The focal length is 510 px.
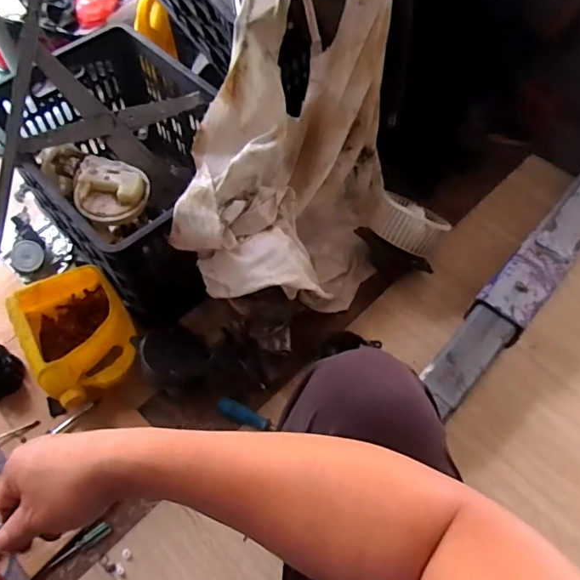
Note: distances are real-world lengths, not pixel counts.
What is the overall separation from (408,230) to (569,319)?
1.131 feet

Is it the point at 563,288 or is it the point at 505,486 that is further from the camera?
the point at 563,288

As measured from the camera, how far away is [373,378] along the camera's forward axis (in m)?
0.424

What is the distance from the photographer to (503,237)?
1076 mm

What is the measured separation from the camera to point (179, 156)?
4.035 feet

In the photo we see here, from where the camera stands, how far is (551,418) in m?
0.888

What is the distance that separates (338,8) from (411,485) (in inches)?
29.87

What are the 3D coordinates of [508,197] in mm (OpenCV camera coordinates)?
(472, -201, 1125)

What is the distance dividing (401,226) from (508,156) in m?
0.450

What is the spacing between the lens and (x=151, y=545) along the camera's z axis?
29.91 inches

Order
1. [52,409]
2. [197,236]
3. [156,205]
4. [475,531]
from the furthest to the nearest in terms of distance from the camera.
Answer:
[156,205] > [52,409] > [197,236] > [475,531]

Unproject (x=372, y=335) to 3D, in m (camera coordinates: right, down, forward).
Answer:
(0.152, 0.084, 0.959)

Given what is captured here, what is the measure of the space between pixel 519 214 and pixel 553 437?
18.36 inches

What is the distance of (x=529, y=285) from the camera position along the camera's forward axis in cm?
89.7

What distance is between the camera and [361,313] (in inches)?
38.75

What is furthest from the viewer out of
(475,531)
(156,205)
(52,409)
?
(156,205)

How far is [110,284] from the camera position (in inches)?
35.49

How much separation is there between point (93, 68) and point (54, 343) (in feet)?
2.026

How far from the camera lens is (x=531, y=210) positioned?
3.610 ft

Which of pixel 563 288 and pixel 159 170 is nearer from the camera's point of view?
pixel 159 170

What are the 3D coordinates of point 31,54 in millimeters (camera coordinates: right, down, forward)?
(-414, -376, 777)

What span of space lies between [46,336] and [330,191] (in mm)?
621

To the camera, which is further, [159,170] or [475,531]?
[159,170]
